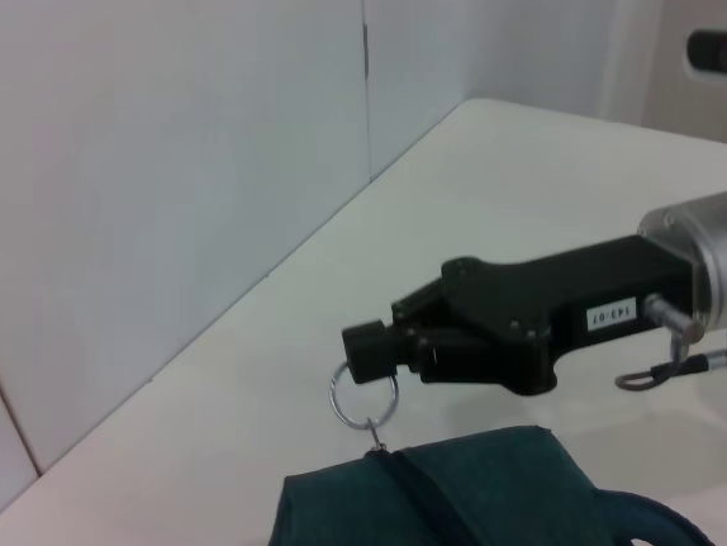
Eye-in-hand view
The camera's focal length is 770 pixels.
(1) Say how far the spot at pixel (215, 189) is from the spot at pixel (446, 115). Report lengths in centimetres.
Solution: 35.5 centimetres.
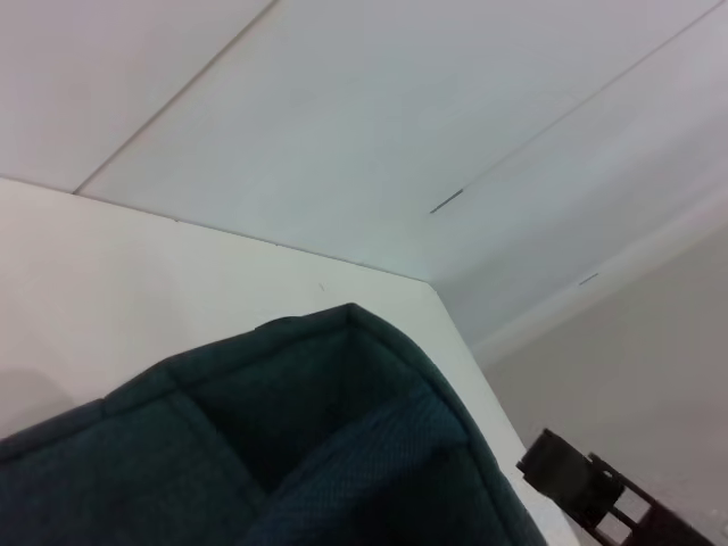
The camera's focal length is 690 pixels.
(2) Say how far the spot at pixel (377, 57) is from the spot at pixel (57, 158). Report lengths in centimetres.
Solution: 20.9 centimetres.
